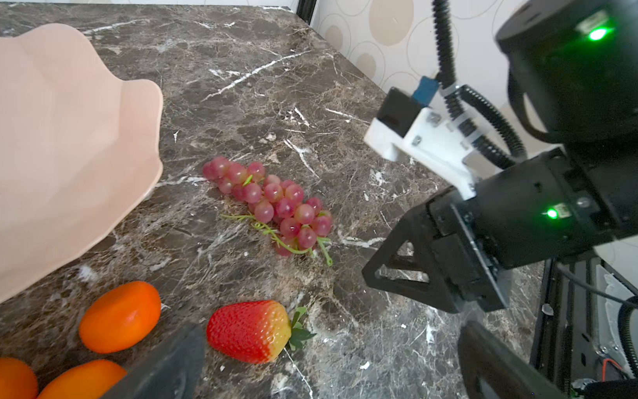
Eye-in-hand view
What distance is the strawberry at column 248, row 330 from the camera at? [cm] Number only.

19.4

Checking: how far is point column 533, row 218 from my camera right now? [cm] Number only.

14.1

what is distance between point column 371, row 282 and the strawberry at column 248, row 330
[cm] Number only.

10.2

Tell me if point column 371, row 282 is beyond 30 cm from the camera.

nope

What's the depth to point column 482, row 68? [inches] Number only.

18.3

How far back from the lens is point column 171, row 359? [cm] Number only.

8.1

